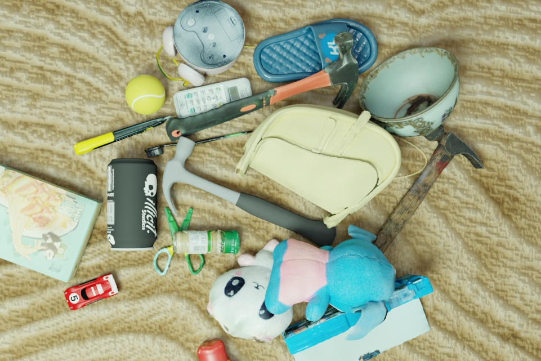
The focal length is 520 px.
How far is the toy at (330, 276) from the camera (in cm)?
79.1
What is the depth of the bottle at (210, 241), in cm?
86.1
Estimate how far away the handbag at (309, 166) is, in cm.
82.9
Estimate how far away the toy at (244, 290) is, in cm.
84.9
